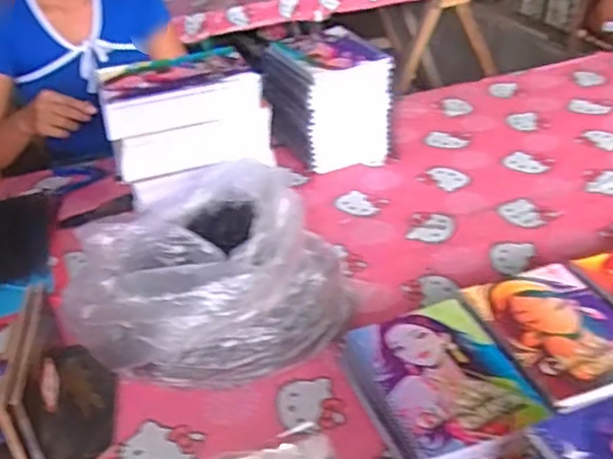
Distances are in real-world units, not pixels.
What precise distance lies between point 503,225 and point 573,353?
331mm

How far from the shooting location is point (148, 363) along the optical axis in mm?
746

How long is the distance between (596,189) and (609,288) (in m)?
0.338

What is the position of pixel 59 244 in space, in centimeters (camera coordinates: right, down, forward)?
(-40.9, 2.4, 109.5)

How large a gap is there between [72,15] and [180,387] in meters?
0.994

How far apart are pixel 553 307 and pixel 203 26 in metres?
1.819

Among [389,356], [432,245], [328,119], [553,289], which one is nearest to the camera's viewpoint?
[389,356]

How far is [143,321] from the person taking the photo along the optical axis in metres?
0.727

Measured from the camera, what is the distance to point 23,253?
116.5 centimetres

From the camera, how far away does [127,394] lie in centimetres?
79.3

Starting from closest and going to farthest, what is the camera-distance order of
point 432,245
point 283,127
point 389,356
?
point 389,356, point 432,245, point 283,127

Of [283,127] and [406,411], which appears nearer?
[406,411]

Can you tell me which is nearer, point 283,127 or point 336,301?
point 336,301

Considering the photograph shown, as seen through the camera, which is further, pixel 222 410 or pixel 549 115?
pixel 549 115

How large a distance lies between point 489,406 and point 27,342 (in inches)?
19.54

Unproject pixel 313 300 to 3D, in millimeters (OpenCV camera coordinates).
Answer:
(8, 82, 784)

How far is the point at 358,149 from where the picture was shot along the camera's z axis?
4.150 ft

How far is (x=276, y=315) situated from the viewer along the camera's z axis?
75.8 centimetres

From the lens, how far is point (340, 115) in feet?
3.997

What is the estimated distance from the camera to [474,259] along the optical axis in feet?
3.288

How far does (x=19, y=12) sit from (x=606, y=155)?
1165 mm

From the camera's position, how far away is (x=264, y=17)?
243.5 cm

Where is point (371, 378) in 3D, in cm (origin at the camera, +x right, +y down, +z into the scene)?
(7.2, 16.5, 75.2)
